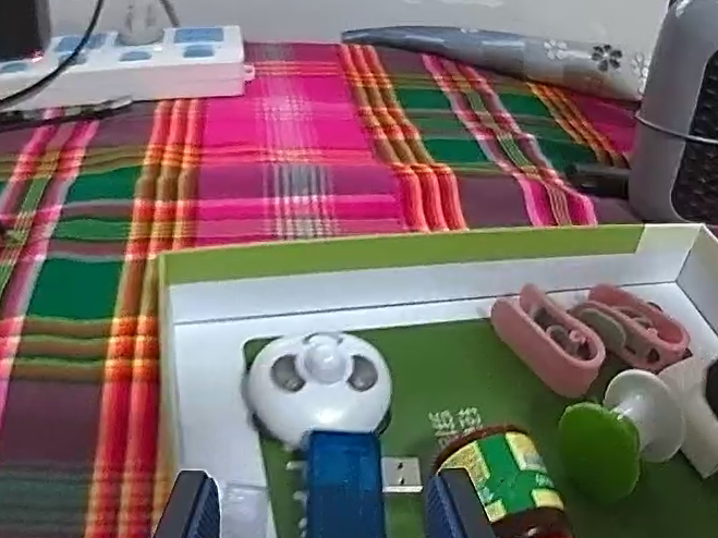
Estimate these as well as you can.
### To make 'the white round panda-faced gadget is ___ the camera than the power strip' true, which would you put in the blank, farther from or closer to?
Closer to

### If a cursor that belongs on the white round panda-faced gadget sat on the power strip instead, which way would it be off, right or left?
Left

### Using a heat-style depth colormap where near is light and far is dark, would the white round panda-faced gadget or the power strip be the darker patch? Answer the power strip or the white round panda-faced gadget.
The power strip

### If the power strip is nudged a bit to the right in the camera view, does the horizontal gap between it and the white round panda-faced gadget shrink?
Yes

